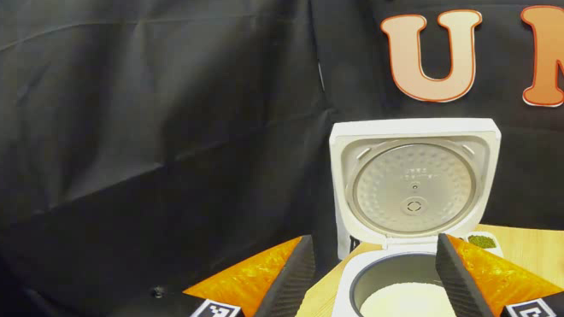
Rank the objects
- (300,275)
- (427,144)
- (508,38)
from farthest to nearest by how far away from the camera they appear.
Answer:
(508,38) > (427,144) > (300,275)

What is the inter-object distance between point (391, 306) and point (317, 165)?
2.468ft

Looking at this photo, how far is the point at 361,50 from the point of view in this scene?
2.932ft

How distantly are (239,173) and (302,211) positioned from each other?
0.35 metres

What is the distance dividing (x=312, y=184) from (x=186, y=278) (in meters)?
0.63

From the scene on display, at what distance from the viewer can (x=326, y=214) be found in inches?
46.25

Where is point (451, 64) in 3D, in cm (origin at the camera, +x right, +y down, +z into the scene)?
(46.5, -30.4, 61.6)

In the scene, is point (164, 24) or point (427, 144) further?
point (164, 24)

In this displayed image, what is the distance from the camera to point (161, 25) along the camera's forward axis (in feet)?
1.96

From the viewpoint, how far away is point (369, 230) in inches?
17.21

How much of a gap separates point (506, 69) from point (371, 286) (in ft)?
2.21

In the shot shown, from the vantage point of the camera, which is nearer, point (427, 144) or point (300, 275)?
point (300, 275)

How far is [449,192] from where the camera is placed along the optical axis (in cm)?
34.4

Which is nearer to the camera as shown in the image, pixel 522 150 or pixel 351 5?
pixel 522 150

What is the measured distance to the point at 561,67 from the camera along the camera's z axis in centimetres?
35.5

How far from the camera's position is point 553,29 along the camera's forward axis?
333 mm

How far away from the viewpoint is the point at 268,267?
121mm

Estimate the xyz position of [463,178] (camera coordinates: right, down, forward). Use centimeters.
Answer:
(25.1, 3.8, 32.2)

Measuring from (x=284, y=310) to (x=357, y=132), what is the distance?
0.942ft

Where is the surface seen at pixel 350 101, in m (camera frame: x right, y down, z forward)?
(0.260, -0.251, 1.004)

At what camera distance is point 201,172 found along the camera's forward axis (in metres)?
0.74

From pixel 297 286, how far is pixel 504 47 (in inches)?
29.72

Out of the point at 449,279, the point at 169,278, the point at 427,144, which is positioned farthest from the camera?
the point at 169,278
